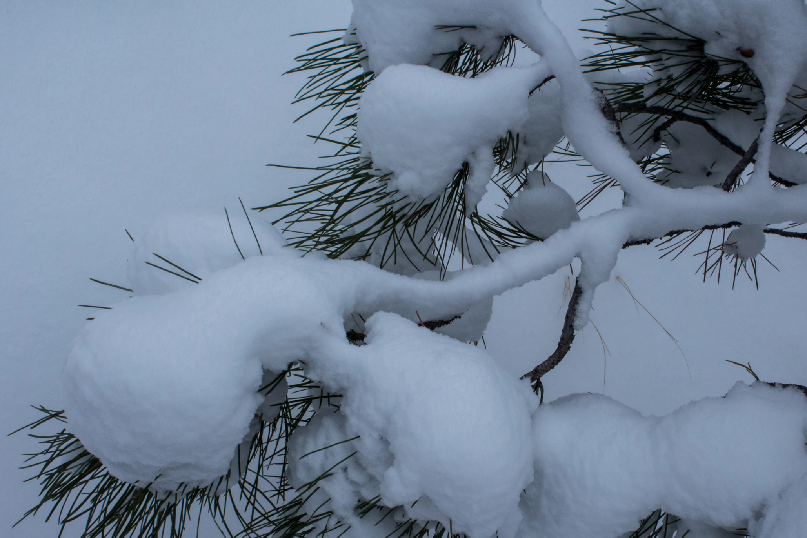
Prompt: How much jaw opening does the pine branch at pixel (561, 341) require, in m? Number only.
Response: 0.012

